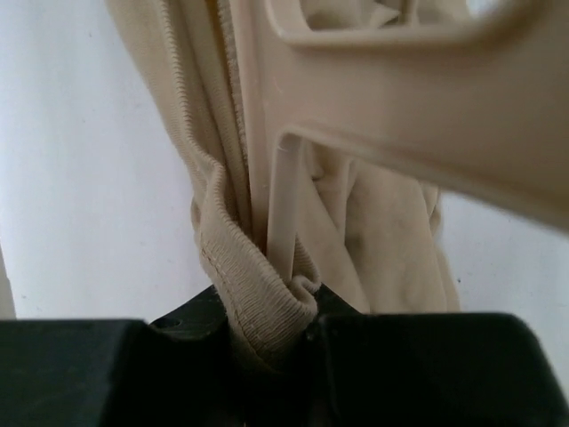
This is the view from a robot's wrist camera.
Prompt: What's the range from the camera to the spot at (53, 188) in centimeters? Digits only.
Response: 36.2

Prompt: What's the range from the camera to the spot at (32, 193) in centimeters? Digits only.
Response: 37.3

Prompt: What's the range from the camera to the spot at (304, 316) in centimeters? Digits only.
Response: 7.7

Prompt: What's the range from the camera to the spot at (62, 314) in centimeters? Digits only.
Response: 39.7

Prompt: What's the range from the camera to the spot at (42, 173) in centimeters? Digits only.
Response: 36.3

Prompt: What's the range from the camera to the spot at (442, 334) in centimeters? Digits only.
Response: 3.3

Prompt: I'm wondering how far the spot at (304, 316) is from the spot at (53, 188). [centimeters] Digits only.
Response: 38.1

Prompt: What depth would a depth sensor at the camera report for the spot at (445, 267) in centimeters? Digits only.
Response: 25.5

